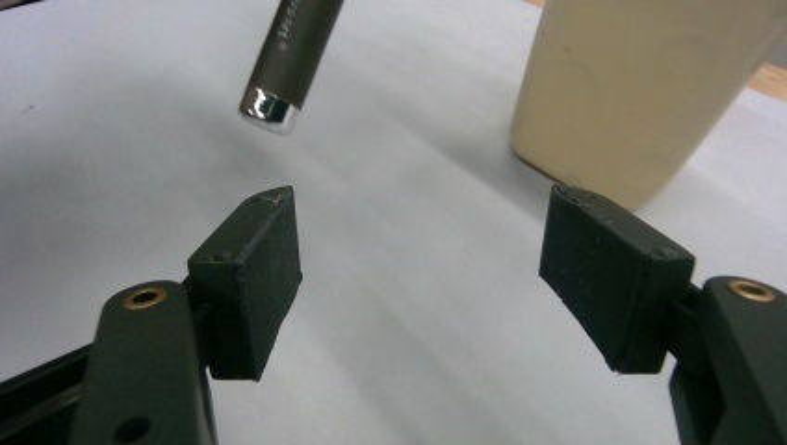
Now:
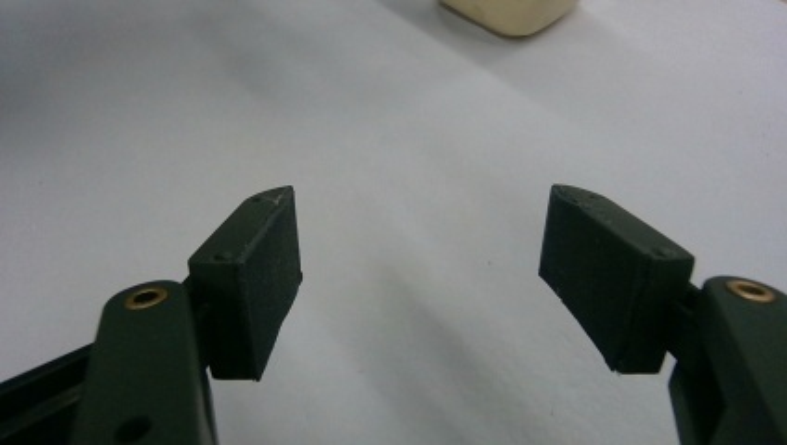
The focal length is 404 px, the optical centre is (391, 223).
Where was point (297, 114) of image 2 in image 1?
[369, 341]
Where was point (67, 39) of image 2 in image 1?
[68, 213]
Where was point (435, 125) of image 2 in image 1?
[552, 358]
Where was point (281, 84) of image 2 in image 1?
[341, 288]
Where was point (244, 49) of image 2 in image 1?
hidden
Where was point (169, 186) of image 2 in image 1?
out of view
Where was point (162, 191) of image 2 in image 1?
out of view
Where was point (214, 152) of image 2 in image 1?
[262, 416]
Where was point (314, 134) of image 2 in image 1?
[396, 379]
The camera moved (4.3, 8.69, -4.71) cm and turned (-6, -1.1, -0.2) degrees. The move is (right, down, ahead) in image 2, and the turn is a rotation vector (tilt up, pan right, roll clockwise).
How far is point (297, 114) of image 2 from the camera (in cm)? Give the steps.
In image 1: (369, 341)
Lens distortion: small
With the camera's turn undone = (369, 341) rotated by (6, 1.1, 0.2) degrees = (377, 296)
Parallax in y = 296 − 114 = 182 px
Pixels from centre = 296 − 223 = 73 px
Depth = (focal length × move down − pixels from centre × move ahead) ÷ parallax = (404 × 8.69 − 73 × (-4.71)) ÷ 182 = (3510.76 − (-343.83)) ÷ 182 = 3854.59 ÷ 182 = 21.2 cm
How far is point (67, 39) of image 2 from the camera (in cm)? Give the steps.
In image 1: (68, 213)
Lens distortion: small
With the camera's turn undone = (68, 213) rotated by (6, 1.1, 0.2) degrees = (78, 170)
Parallax in y = 170 − 39 = 131 px
Pixels from centre = 170 − 223 = -53 px
Depth = (focal length × move down − pixels from centre × move ahead) ÷ parallax = (404 × 8.69 − (-53) × (-4.71)) ÷ 131 = (3510.76 − 249.63) ÷ 131 = 3261.13 ÷ 131 = 24.9 cm
